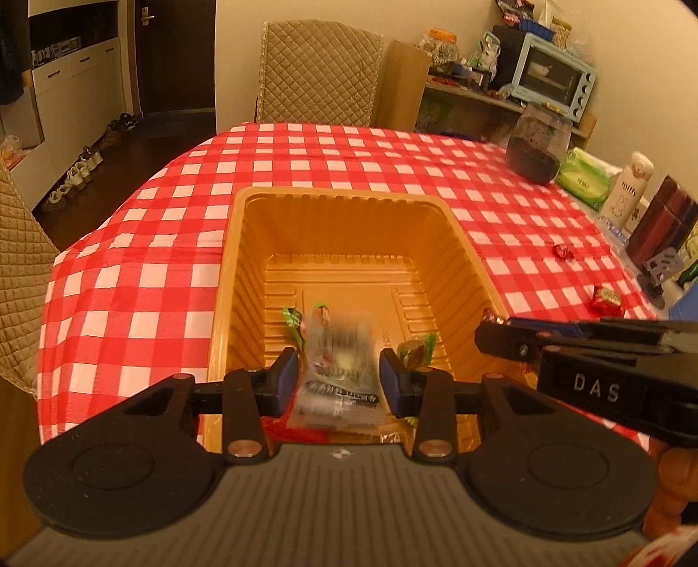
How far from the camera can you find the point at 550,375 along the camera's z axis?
0.107m

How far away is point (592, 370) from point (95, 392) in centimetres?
31.9

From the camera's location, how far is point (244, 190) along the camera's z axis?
295 millimetres

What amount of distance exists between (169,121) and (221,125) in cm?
164.7

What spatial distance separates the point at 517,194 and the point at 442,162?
0.156 meters

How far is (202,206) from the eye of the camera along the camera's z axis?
0.377 m

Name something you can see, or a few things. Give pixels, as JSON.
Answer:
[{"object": "white bottle", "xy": [630, 192]}]

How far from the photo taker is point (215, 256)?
12.57 inches

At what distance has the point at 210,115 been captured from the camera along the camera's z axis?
2512 mm

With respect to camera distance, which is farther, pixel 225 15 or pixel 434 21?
pixel 434 21

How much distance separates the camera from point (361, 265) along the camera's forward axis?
339 mm

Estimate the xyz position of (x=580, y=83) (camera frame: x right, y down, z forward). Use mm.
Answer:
(1073, -857, 953)

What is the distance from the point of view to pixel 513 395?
0.269ft

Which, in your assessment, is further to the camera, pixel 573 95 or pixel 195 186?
pixel 573 95

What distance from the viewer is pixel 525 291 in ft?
1.146

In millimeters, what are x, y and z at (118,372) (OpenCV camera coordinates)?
(-185, 82, 218)

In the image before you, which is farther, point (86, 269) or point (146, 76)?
point (146, 76)

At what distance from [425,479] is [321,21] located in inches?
49.05
